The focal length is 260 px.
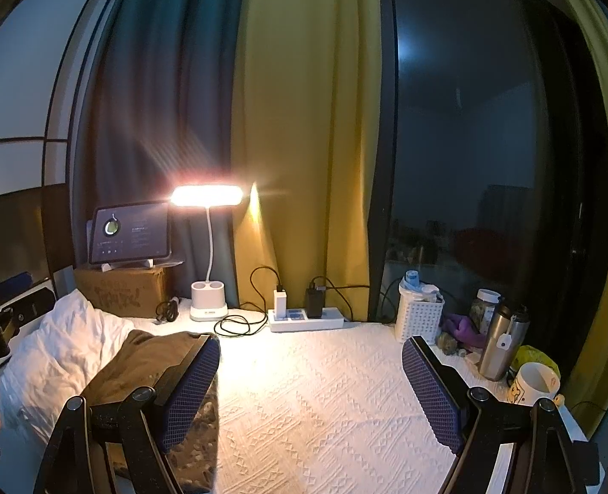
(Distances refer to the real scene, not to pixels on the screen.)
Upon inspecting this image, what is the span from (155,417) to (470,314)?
710mm

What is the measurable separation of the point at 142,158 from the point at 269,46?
1.474ft

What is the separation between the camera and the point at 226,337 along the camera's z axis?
567mm

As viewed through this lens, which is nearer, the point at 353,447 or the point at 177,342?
the point at 353,447

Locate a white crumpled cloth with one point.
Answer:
(57,361)

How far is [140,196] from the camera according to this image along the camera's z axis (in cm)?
65.2

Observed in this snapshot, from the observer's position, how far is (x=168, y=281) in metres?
0.653

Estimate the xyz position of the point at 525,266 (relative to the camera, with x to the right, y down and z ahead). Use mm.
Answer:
(836, 52, 733)

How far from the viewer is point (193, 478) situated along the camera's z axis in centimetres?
20.3

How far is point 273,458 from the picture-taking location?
274 millimetres

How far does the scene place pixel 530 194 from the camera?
0.676 meters

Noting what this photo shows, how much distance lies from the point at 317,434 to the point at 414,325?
348mm

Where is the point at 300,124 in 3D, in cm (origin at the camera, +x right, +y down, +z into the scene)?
(-0.9, -27.4, 54.2)

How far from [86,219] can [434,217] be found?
1006 millimetres

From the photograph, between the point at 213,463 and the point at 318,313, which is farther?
the point at 318,313

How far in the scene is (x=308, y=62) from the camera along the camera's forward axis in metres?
0.492

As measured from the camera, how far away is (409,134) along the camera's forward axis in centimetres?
60.9

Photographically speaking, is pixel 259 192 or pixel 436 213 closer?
pixel 259 192
